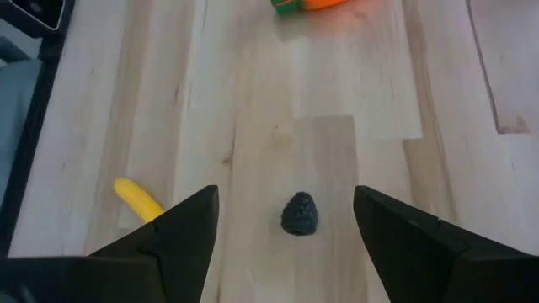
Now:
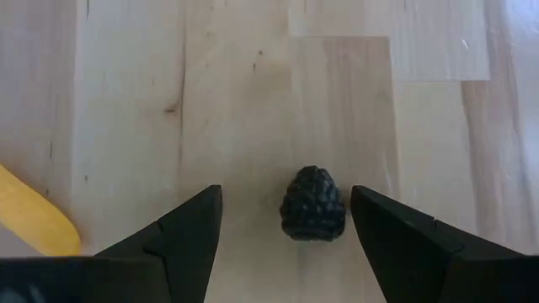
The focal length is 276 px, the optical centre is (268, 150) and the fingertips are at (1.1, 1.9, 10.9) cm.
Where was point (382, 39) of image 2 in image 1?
[349, 117]
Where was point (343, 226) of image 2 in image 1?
[316, 226]
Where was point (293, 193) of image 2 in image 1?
[287, 205]
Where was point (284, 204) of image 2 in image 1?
[282, 212]
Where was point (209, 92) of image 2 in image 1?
[247, 151]
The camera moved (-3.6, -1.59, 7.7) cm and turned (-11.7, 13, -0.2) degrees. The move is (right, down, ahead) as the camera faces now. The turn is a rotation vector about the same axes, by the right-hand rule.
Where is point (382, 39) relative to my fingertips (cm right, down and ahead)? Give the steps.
Match in image 1: (349, 117)
Lens distortion: small
Corrected for the turn = (349, 117) rotated by (11.7, -13, 0.2) degrees = (286, 60)
Shift in x = 286 - 382 = -96 px
Pixels from centre = 286 - 268 = 18 px
Depth = (focal length * move right - pixels from centre * move ahead) / shift = (276 * (-3.6) - 18 * 7.7) / (-96) = (-993.6 - 138.6) / (-96) = -1132.2 / (-96) = 11.8 cm
Right of the camera = (x - centre x) * depth / focal length = (382 - 268) * 11.8 / 276 = 4.9 cm
Down from the camera = (y - centre y) * depth / focal length = (39 - 150) * 11.8 / 276 = -4.7 cm
From the fingertips = (right, down, depth) - fingertips = (4.9, -4.7, 11.8) - (1.1, 1.9, 10.9) = (3.8, -6.6, 0.9) cm
Between the fingers? no
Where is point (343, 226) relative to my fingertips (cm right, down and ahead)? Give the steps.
Match in image 1: (316, 226)
Lens distortion: small
Corrected for the turn = (316, 226) rotated by (11.7, -13, 0.2) degrees = (252, 167)
Shift in x = 252 - 343 = -91 px
Pixels from centre = 252 - 268 = -16 px
Depth = (focal length * move right - pixels from centre * move ahead) / shift = (276 * (-3.6) - (-16) * 7.7) / (-91) = (-993.6 - (-123.2)) / (-91) = -870.4 / (-91) = 9.6 cm
Right of the camera = (x - centre x) * depth / focal length = (343 - 268) * 9.6 / 276 = 2.6 cm
Down from the camera = (y - centre y) * depth / focal length = (226 - 150) * 9.6 / 276 = 2.6 cm
From the fingertips = (right, down, depth) - fingertips = (2.6, 2.6, 9.6) - (1.1, 1.9, 10.9) = (1.5, 0.7, -1.3) cm
Between the fingers? yes
